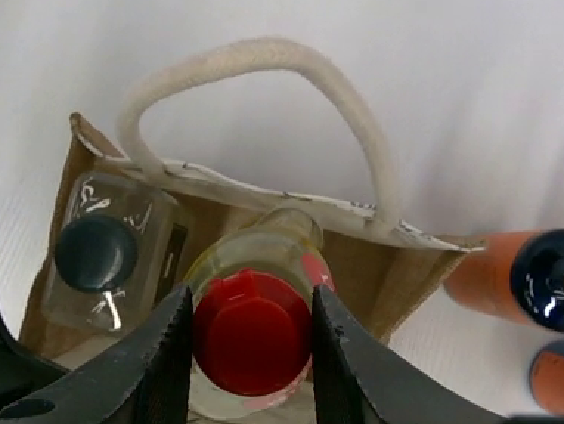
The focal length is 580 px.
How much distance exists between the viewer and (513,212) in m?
0.442

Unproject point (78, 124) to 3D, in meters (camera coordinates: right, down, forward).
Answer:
(-0.098, -0.042, 0.277)

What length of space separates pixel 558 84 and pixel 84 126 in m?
0.360

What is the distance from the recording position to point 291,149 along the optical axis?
0.440m

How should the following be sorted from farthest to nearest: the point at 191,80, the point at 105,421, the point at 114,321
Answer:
the point at 114,321 > the point at 191,80 > the point at 105,421

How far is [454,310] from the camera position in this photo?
43.6 centimetres

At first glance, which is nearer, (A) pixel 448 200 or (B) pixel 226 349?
(B) pixel 226 349

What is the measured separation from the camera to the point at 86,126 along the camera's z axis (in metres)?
0.282

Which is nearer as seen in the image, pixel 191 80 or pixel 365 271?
pixel 191 80

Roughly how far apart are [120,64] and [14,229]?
14.9 centimetres

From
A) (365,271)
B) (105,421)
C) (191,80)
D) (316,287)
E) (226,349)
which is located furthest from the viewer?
(365,271)

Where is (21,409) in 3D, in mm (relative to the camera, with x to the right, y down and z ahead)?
(-33, 25, 73)

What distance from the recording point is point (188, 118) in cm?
43.9

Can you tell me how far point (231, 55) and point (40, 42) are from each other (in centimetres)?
32.2

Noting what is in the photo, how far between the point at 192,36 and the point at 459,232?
9.97 inches

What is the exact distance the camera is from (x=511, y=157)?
446mm

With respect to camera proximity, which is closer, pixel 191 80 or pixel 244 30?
pixel 191 80

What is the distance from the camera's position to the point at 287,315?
5.02 inches

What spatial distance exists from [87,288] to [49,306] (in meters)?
0.030

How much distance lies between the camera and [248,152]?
438 millimetres

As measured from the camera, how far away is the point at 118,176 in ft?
0.911

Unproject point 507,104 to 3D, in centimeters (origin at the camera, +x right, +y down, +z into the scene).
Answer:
(17.4, -8.3, 44.9)

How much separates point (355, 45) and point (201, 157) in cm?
14.7
